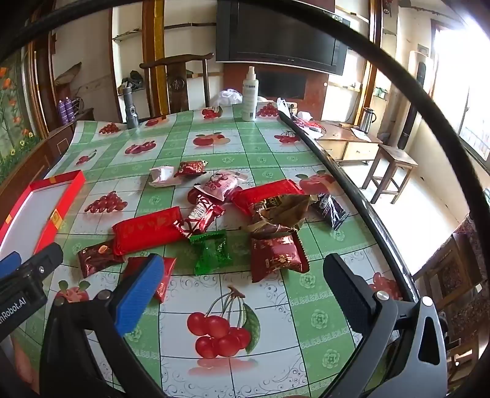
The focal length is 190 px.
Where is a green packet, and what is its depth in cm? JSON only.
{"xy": [211, 251], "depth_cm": 19.6}
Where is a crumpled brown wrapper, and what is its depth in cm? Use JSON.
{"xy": [280, 214], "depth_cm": 20.9}
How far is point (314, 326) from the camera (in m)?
0.15
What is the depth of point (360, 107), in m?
1.70
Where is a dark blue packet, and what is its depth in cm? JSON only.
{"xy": [331, 210], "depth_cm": 25.1}
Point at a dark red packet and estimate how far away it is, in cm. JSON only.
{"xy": [277, 256], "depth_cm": 18.3}
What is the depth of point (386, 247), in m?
0.20
